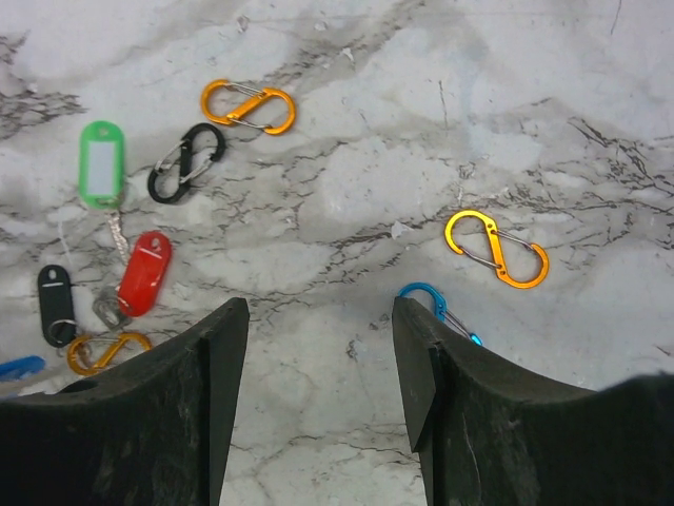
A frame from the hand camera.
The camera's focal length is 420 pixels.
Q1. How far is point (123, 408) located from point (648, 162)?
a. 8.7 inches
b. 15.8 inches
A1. a.

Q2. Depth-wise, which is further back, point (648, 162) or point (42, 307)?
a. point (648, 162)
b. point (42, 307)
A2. b.

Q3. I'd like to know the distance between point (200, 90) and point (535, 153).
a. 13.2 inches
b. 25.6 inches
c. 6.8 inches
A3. c.

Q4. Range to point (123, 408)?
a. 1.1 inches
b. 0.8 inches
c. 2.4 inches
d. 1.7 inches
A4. c.

